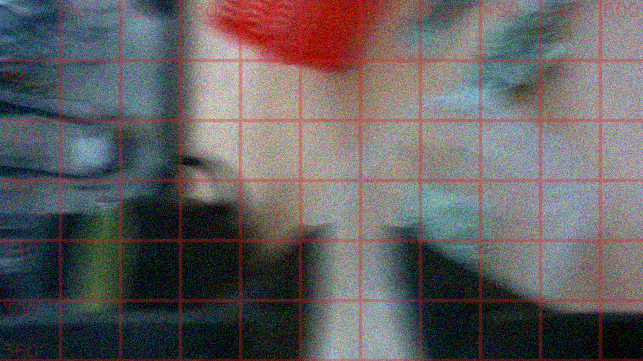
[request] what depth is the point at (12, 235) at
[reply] 94 inches
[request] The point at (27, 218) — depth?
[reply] 92 inches
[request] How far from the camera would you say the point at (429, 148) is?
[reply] 8 inches
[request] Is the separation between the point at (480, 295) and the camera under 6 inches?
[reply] yes
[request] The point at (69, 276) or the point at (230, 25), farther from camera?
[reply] the point at (69, 276)
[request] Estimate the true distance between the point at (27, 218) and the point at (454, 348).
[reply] 120 inches
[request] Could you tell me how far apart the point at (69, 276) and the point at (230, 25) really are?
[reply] 96 inches
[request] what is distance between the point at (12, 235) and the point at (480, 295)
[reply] 126 inches
